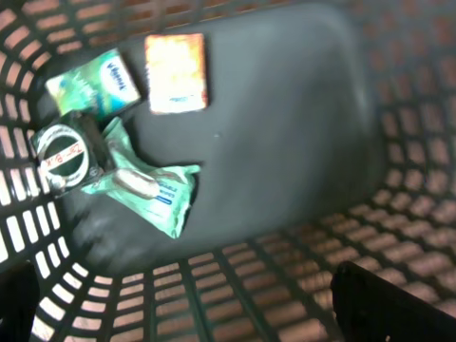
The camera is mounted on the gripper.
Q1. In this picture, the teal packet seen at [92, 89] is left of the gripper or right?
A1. left

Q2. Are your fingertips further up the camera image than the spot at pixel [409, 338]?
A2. yes

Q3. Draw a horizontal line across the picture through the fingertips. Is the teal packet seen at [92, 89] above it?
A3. yes

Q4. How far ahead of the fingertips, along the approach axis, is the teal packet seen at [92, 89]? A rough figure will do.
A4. about 9 inches

